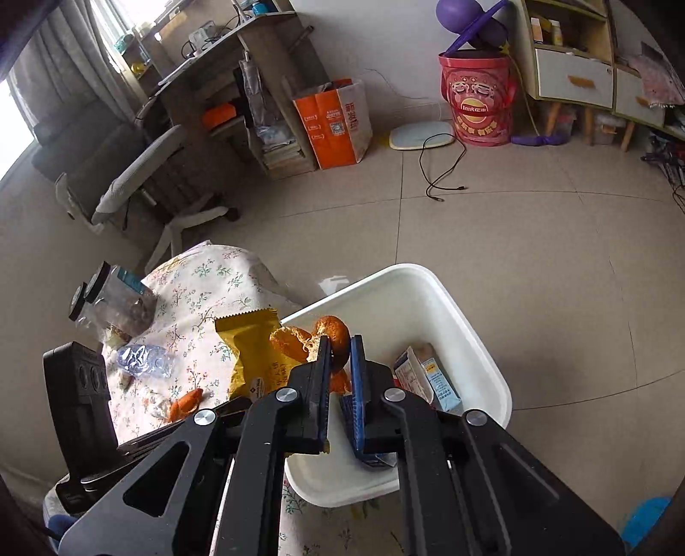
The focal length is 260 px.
Q1. How far is the peel scrap near (184, 404) from me, looking through this camera in mm?
A1. 284 millimeters

Q2. What's the z-distance of the surface at (289, 196) from the camera in mm?
A2. 1030 millimeters

Q3. Is the surface at (206, 88) nearer the camera than the surface at (251, 271) is? Yes or no?
A3. no

